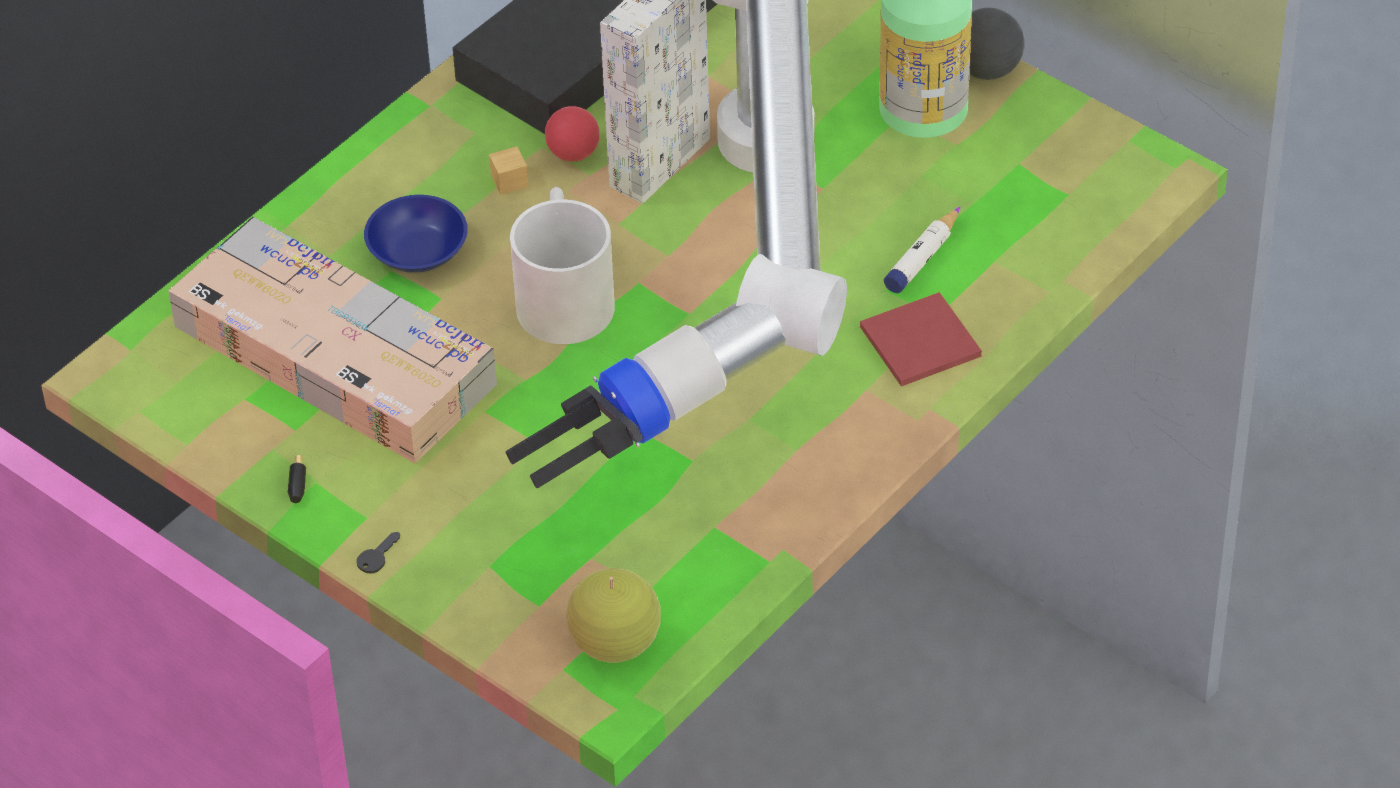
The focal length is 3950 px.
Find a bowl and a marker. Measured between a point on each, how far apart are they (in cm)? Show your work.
Bowl: at (415, 233), depth ≈ 302.9 cm
Marker: at (920, 253), depth ≈ 298.6 cm
Gap across the image ≈ 38.5 cm
Depth gap = 302.9 − 298.6 = 4.3 cm
Distance = √(gap across the image² + depth gap²) = √(38.5² + 4.3²) = 38.7 cm
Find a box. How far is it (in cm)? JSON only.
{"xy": [654, 91], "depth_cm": 298.3}
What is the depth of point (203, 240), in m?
3.606
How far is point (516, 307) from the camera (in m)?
2.965
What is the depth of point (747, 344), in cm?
276.3
